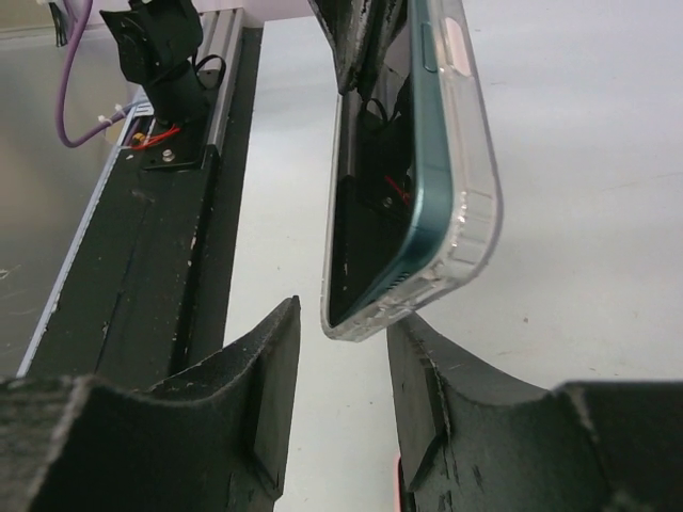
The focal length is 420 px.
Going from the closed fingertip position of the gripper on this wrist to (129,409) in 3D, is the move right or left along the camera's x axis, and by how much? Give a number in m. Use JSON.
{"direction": "left", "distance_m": 0.019}

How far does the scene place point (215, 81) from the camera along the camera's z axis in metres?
0.558

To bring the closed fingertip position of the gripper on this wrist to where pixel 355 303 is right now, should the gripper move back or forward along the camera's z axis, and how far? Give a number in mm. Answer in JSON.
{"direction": "back", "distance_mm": 40}

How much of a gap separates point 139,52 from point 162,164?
114mm

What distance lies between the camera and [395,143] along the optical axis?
0.102 m

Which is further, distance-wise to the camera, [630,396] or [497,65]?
[497,65]

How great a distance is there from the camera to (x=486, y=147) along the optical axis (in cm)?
8.2

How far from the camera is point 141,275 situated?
0.382 meters

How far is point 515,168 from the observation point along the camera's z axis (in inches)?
17.05

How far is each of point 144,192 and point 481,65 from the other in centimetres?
45.2

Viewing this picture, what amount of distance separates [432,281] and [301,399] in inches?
9.86

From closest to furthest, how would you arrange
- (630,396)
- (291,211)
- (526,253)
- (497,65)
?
(630,396)
(526,253)
(291,211)
(497,65)

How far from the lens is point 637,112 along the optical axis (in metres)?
0.472

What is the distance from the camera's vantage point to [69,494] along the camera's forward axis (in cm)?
3.1

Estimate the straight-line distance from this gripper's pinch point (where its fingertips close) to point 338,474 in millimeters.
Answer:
178

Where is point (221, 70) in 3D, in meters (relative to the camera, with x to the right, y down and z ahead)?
(-0.173, -0.260, 0.574)

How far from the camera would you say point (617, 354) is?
30.9 cm

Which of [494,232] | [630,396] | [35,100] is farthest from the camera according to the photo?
[35,100]

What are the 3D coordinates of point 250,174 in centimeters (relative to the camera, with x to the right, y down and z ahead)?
(-10.6, -9.3, 46.1)

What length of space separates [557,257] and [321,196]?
23.0cm

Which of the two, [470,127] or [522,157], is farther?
[522,157]

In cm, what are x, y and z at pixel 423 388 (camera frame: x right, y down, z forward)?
(1.5, 2.5, 7.9)

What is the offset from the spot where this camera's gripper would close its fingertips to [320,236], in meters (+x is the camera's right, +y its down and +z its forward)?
(-0.023, -0.038, 0.250)

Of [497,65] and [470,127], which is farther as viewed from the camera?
[497,65]

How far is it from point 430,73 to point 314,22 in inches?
26.33

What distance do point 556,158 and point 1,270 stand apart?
571 mm

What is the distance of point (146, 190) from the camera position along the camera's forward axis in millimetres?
449
